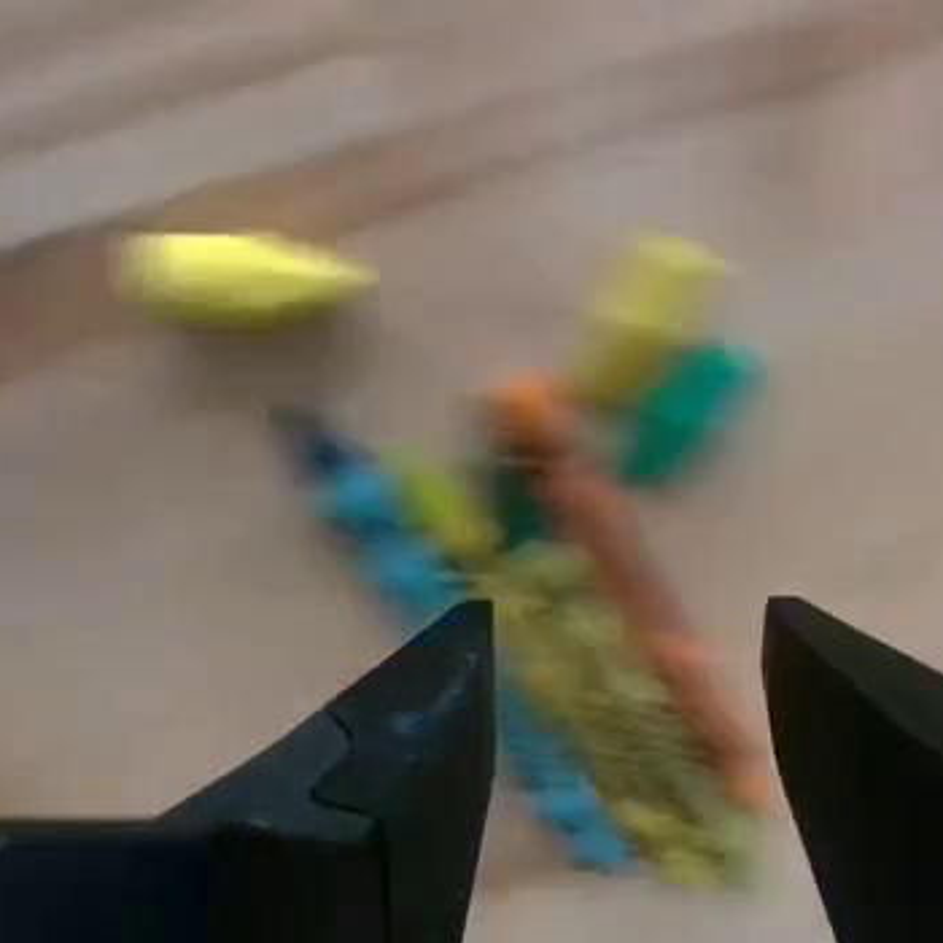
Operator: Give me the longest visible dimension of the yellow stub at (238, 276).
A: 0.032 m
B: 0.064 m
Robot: A
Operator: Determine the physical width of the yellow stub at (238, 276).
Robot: 0.012 m
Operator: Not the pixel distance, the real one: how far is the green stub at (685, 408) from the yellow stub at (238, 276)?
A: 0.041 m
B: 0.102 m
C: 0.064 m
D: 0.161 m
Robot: C
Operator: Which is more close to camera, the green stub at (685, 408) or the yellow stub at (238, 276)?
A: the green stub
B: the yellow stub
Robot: B
